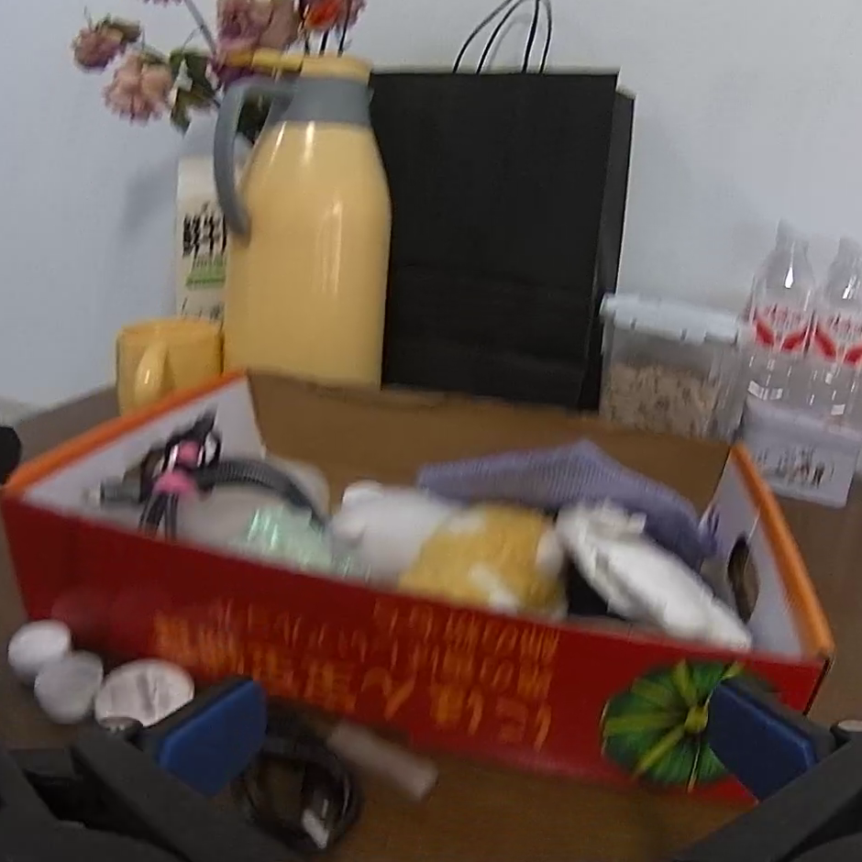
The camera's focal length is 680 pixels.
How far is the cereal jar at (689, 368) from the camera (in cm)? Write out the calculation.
True span ~ 11.8 cm
Opposite edges: (602, 356), (739, 376)
Apparent span = sqrt((739 - 602)**2 + (376 - 356)**2) = 138 px
Depth = focal length * true span / apparent span = 680 * 11.8 / 138 = 58.1 cm
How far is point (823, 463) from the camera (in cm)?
52.1
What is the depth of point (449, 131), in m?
0.551
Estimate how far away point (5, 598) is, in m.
0.285
